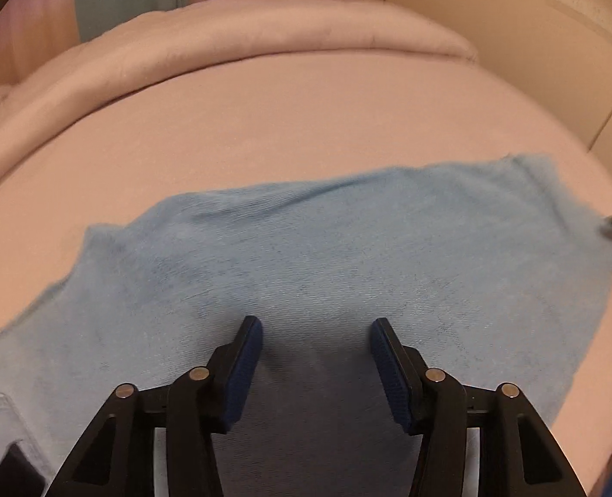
Length of the straight line joining the spot at (342, 40) and the spot at (184, 296) in meters? Answer in a sentence. A string stretched from the spot at (342, 40) to the spot at (184, 296) would measure 0.450 m.
Between the spot at (182, 388) and the spot at (184, 296), which is further from where the shot was taken? Answer in a sentence. Of the spot at (184, 296) and the spot at (182, 388), the camera is farther from the spot at (184, 296).
Given 0.2 m, is the spot at (317, 434) nearer the camera than that? yes
Give me the direct distance from the spot at (169, 318) to the spot at (545, 253). (in meters) Answer in a sentence. The spot at (169, 318) and the spot at (545, 253) are 0.222 m apart.
